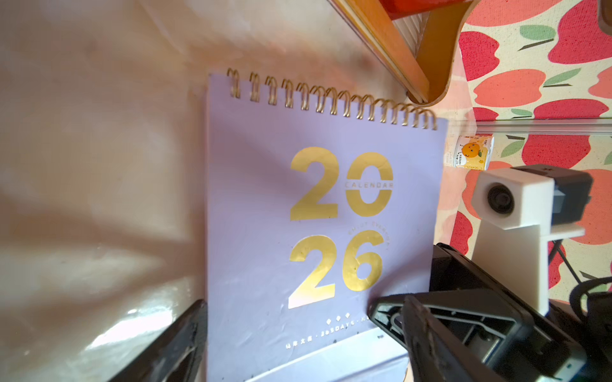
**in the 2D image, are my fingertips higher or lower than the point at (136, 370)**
Higher.

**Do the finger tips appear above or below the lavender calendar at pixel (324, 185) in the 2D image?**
Below.

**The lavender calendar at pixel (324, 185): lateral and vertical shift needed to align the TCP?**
Right 11 millimeters / up 38 millimeters.

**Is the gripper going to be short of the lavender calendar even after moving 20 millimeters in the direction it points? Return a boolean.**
True

